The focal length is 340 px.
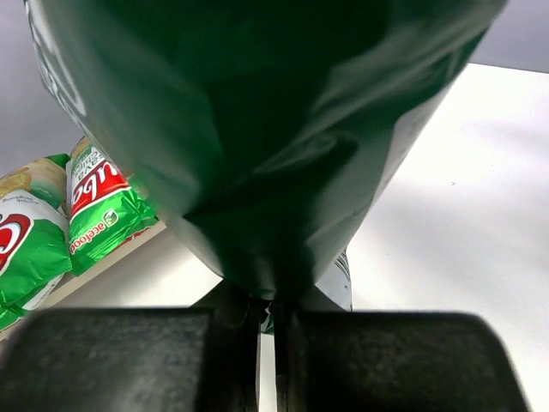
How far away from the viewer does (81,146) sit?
0.456 meters

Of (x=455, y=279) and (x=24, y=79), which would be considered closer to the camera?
(x=455, y=279)

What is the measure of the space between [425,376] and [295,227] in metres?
0.034

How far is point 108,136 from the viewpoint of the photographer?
2.12 inches

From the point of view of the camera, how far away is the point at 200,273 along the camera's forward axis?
40.9 centimetres

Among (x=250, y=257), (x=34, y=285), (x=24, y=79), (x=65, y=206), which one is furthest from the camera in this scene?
(x=24, y=79)

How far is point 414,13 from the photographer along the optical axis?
0.133 feet

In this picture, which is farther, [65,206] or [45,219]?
[65,206]

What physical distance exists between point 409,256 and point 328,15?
32.2cm

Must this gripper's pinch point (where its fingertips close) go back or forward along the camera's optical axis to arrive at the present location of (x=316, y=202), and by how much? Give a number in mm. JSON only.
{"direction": "back", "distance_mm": 92}

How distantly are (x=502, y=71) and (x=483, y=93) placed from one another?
0.060m

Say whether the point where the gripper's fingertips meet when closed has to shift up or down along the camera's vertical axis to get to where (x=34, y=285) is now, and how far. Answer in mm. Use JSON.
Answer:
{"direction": "down", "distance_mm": 56}

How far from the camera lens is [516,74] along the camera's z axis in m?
0.475

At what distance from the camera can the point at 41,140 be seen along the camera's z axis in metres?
0.597

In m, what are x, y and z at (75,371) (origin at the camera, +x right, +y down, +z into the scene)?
(-0.018, 0.015, 0.030)

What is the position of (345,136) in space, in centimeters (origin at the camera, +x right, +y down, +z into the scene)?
(1.0, -1.1, 4.9)

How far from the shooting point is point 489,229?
318mm

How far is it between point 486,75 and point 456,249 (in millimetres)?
334

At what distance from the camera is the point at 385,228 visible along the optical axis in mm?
361

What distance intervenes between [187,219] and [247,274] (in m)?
0.022

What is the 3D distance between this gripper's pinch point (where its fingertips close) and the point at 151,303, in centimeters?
30.7

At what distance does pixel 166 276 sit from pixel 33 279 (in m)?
0.142

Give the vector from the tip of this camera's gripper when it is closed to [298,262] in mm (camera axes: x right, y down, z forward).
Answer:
(7, -8, -78)

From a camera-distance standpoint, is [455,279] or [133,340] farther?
[455,279]

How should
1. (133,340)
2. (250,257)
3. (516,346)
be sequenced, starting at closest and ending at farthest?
(133,340) → (250,257) → (516,346)

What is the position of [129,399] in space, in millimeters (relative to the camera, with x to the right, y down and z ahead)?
(-13, 17, 29)

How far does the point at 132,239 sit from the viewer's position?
0.384m
